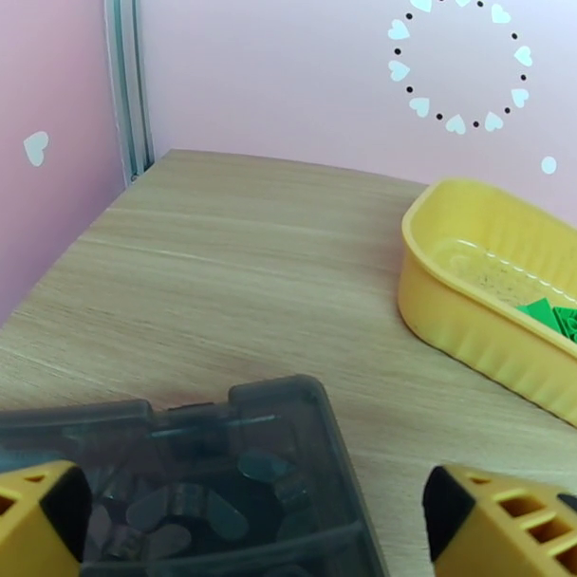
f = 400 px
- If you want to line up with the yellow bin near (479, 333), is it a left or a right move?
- right
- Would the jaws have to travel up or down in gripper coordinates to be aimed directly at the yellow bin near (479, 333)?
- down
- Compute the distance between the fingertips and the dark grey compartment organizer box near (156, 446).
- approximately 5.8 centimeters
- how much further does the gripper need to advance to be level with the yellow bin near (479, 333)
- approximately 11.0 centimeters
